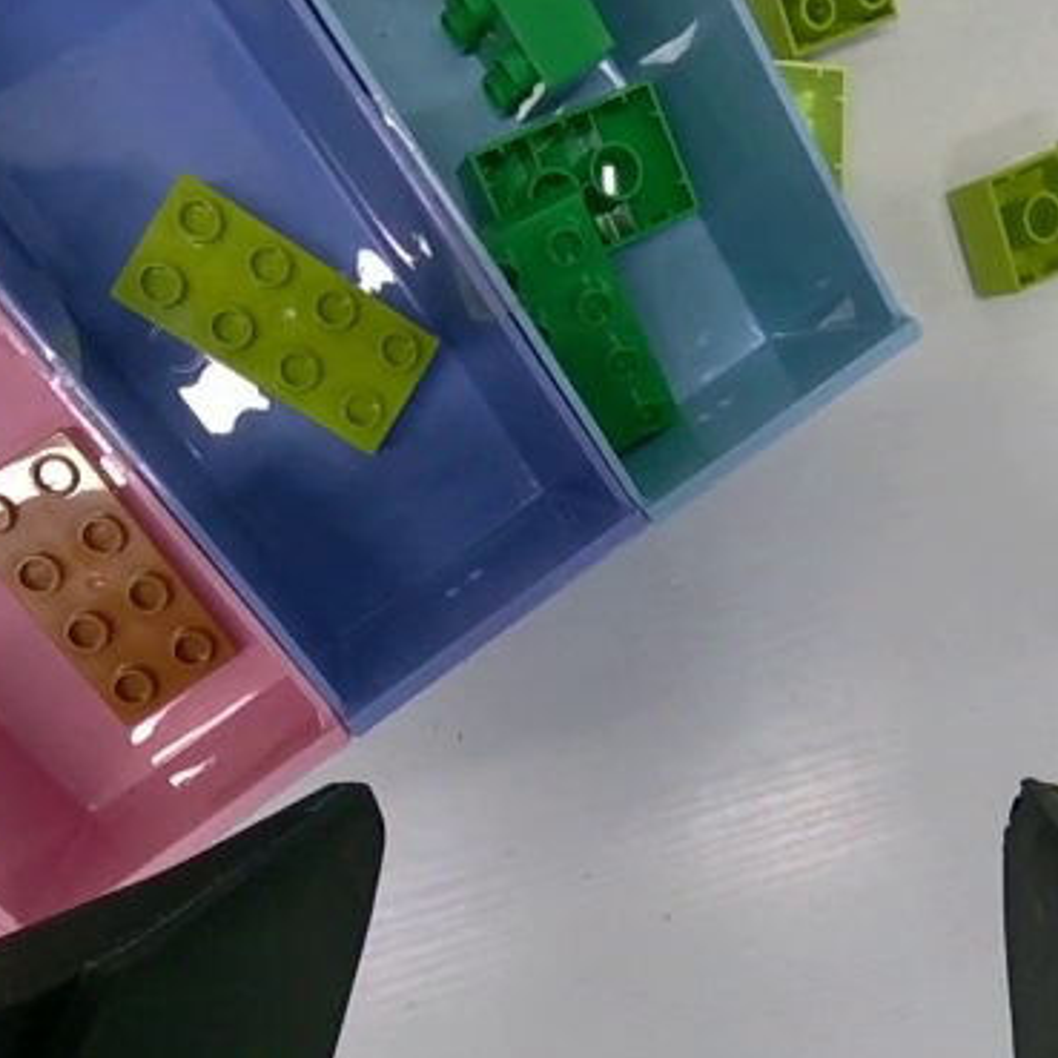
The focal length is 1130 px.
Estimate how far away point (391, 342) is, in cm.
26.0
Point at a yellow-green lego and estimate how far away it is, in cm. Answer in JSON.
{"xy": [213, 276], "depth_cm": 24.4}
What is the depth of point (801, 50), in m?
0.28
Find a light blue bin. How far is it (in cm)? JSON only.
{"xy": [766, 305], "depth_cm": 29.4}
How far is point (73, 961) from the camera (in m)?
0.09
